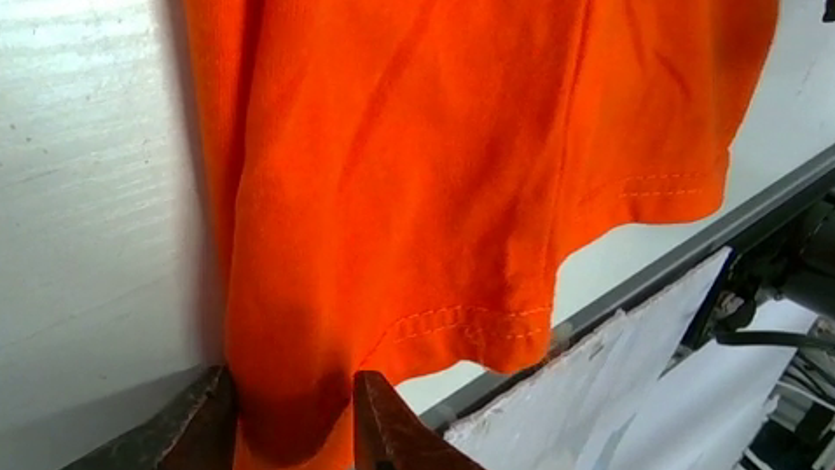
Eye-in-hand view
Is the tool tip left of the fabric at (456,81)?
yes
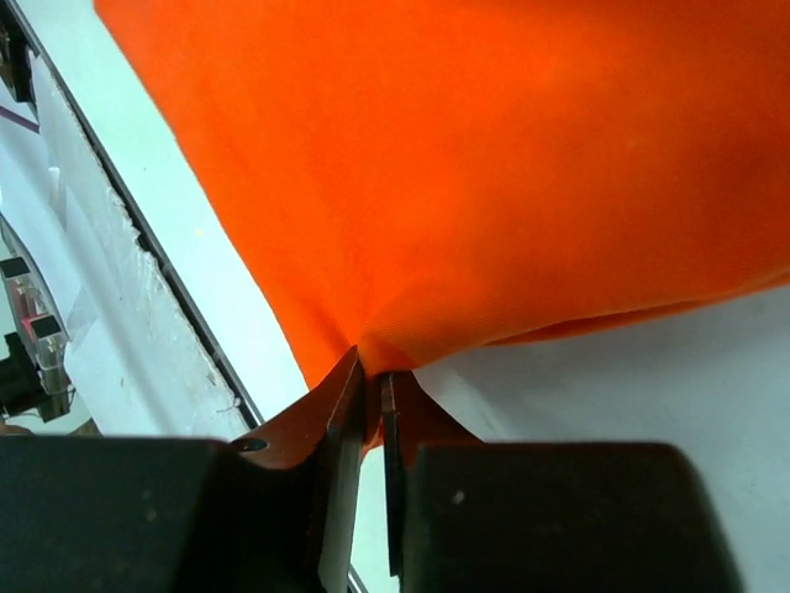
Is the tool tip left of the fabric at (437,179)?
yes
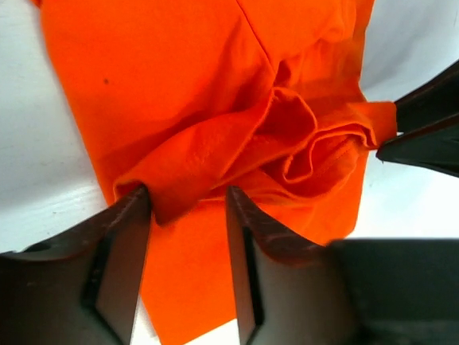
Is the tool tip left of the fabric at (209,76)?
yes
